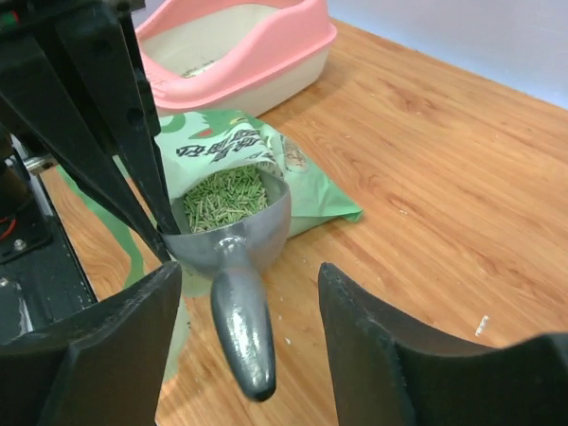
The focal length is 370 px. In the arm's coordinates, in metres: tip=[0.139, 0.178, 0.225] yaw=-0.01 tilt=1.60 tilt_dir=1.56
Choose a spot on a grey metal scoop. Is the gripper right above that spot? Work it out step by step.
Grey metal scoop: at (231, 255)
Where the gripper would land: (274, 419)
Gap right in the picture ≈ -0.011 m
Gap up in the picture ≈ 0.027 m
Picture right, in the arm's axes = (cos(yaw), sin(yaw)) = (cos(-0.01), sin(-0.01)) = (1.000, -0.010)
Picture up, in the arm's axes = (-sin(yaw), cos(yaw)) = (0.010, 1.000)
Move = gap right * picture right + gap up * picture up = -0.011 * (1.000, -0.010) + 0.027 * (0.010, 1.000) = (-0.011, 0.027) m
Target = tip + move = (0.139, 0.178) + (-0.011, 0.027) = (0.128, 0.205) m
Length of the move = sqrt((-0.011)^2 + 0.027^2) = 0.029 m
Lined up (within 0.02 m)? 0.029 >= 0.02, so no
